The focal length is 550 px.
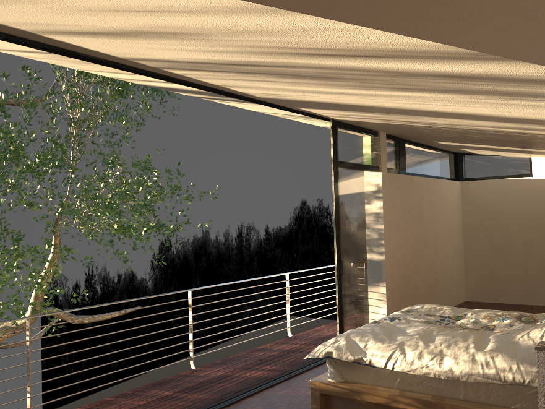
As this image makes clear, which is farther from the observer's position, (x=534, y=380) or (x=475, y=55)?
(x=534, y=380)

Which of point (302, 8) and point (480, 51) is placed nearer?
point (302, 8)

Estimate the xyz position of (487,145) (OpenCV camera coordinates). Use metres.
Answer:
(2.81, -0.77, 7.03)

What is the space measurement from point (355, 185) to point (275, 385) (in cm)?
241

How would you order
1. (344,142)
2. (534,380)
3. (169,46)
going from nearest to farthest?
(169,46) → (534,380) → (344,142)

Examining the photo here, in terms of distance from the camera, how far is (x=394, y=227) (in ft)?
22.3

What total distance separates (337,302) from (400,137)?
2.64 meters

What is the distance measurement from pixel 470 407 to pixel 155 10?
281 cm

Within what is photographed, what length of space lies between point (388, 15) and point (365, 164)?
4356 millimetres

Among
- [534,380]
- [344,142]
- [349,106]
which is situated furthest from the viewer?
[344,142]

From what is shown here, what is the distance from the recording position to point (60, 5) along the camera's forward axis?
2304 mm

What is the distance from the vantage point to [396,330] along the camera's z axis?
13.5 ft

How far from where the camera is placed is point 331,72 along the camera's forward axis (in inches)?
123

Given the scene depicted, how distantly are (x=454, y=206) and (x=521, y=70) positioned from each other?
6.35m

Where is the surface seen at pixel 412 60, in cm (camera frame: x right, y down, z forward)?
(67, -69, 259)

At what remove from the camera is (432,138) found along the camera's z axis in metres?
6.87

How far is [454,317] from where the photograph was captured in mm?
4469

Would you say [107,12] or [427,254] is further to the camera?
[427,254]

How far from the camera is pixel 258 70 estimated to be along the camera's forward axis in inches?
131

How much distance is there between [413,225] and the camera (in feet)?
23.9

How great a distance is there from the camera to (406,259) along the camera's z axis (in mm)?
7042

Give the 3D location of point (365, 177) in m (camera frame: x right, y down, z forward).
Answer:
(1.08, -0.32, 6.30)

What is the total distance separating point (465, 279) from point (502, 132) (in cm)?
423
